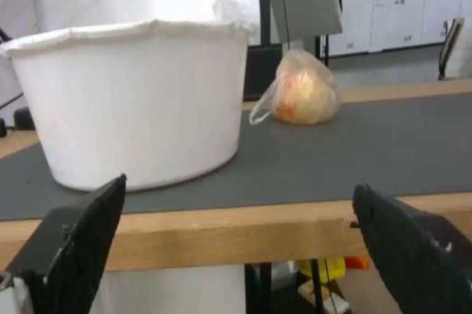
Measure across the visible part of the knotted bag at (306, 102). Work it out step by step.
Actual span ≈ 9.3 cm
Opposite edges: (271, 83), (332, 117)
Span in pixels = sqrt((332 - 271)^2 + (117 - 83)^2) = 70 px
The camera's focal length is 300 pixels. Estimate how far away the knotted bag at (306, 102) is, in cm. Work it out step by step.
Depth = focal length * actual span / span in pixels = 300 * 9.3 / 70 = 39.9 cm
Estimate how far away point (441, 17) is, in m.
2.71
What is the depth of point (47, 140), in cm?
24.0
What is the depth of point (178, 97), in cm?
21.4
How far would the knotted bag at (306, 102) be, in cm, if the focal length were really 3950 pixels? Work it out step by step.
Depth = focal length * actual span / span in pixels = 3950 * 9.3 / 70 = 524.8 cm
